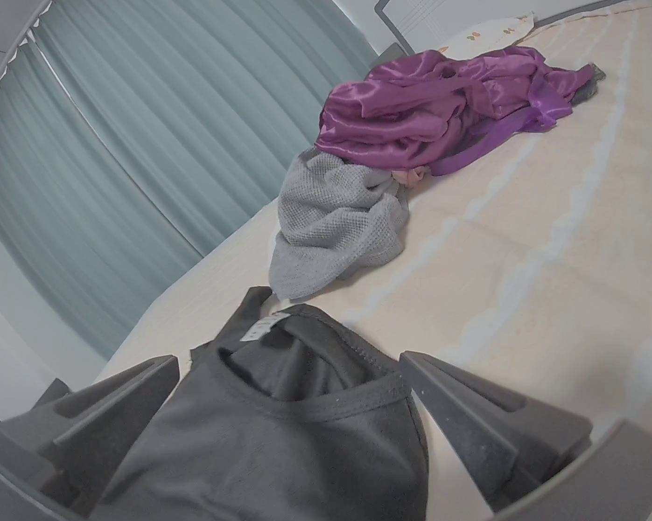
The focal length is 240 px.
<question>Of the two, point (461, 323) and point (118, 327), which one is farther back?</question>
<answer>point (118, 327)</answer>
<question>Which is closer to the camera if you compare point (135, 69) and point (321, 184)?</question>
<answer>point (321, 184)</answer>
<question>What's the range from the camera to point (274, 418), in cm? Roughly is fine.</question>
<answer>11</answer>
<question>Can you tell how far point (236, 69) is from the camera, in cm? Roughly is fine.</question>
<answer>107</answer>
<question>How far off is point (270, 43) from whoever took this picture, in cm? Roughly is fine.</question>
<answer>105</answer>
